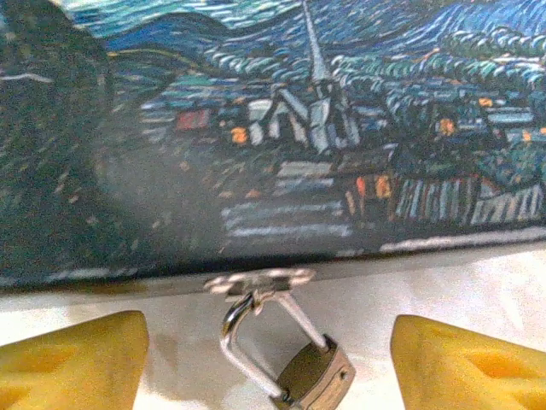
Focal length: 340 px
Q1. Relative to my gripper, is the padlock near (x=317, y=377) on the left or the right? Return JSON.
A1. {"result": "right"}

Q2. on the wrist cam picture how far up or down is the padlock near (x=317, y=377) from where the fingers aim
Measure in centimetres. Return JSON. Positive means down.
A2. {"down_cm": 2.6}

